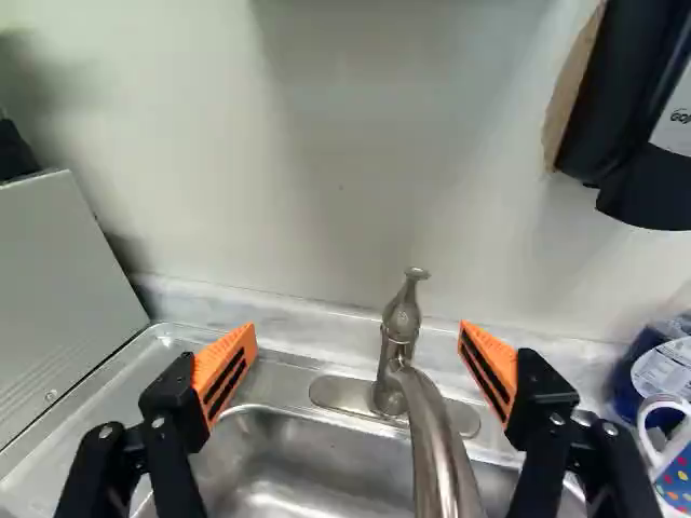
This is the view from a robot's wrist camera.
[request] Tell me the distance from the viewpoint to pixel 608,231.
[reply] About 307 millimeters
[request] Tell me the distance from the viewpoint to pixel 448,39.
[reply] About 251 millimeters
[request] Tell me the distance from the viewpoint to pixel 563,41.
[reply] About 231 millimeters
[request] Tell me the distance from the viewpoint to pixel 258,25.
[reply] About 277 millimeters
[request] Tell me the distance from the viewpoint to pixel 422,58.
[reply] About 263 millimeters
[request] Tell me the distance from the viewpoint to pixel 287,84.
[reply] About 302 millimeters
[request] how far pixel 287,84 from pixel 563,41
[reply] About 282 millimeters
[request] Checking: how far is pixel 512,179 from my camera right now?
[reply] About 303 millimeters
